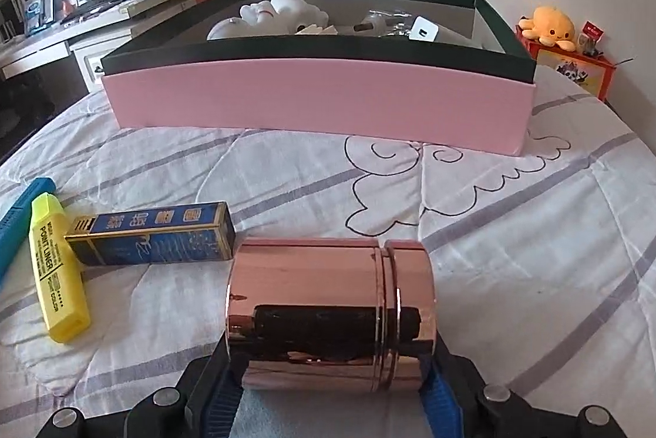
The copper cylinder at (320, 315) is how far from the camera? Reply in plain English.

It's about 8.6 cm away.

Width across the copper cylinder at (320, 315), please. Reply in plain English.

Just about 5.2 cm.

